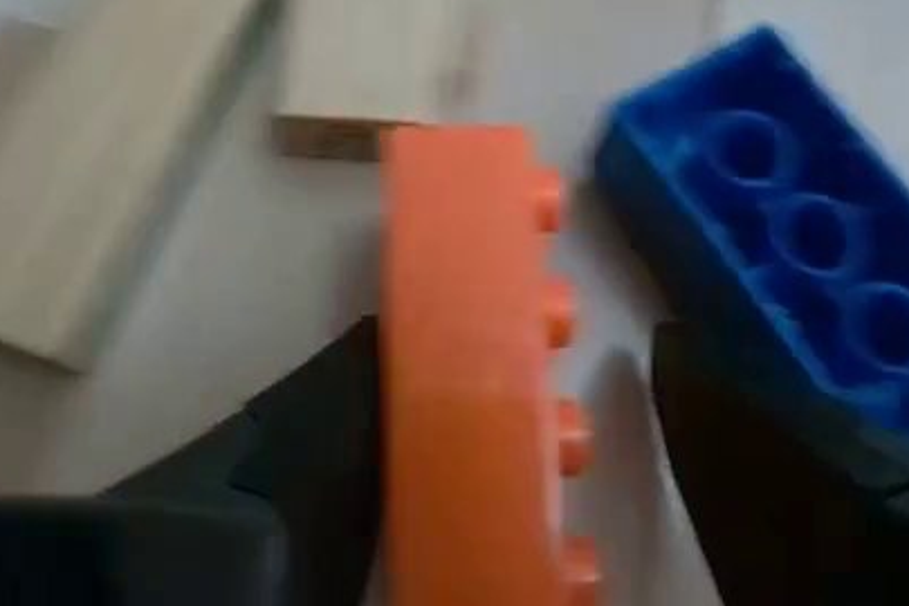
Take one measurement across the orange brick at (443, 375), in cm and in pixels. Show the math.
Actual span ≈ 1.9 cm
Opposite edges: (383, 377), (551, 374)
Span in pixels = √((551 - 383)² + (377 - 374)²) = 168 px
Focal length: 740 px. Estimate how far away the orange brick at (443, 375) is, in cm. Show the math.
Distance = focal length · actual span / span in pixels = 740 · 1.9 / 168 = 8.4 cm
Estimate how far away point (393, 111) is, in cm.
12.0
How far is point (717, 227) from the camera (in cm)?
10.4
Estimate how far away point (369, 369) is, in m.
0.09
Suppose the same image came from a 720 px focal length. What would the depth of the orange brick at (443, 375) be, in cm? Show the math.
Distance = focal length · actual span / span in pixels = 720 · 1.9 / 168 = 8.1 cm
